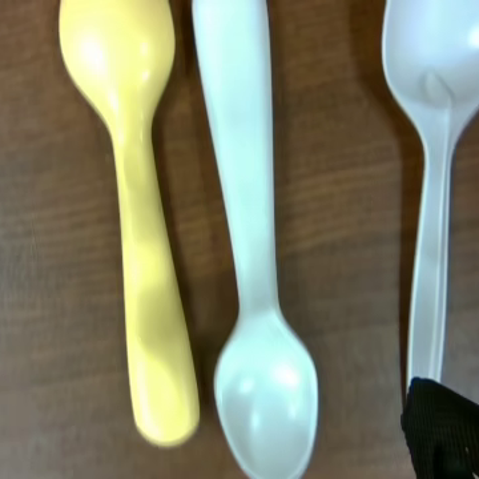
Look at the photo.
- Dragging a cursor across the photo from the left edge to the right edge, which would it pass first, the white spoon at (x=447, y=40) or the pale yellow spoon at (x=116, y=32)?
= the pale yellow spoon
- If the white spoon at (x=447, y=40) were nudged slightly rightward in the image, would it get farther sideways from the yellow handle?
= yes
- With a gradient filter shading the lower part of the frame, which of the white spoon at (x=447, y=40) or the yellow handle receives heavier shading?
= the yellow handle
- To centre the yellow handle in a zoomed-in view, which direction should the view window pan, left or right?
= left
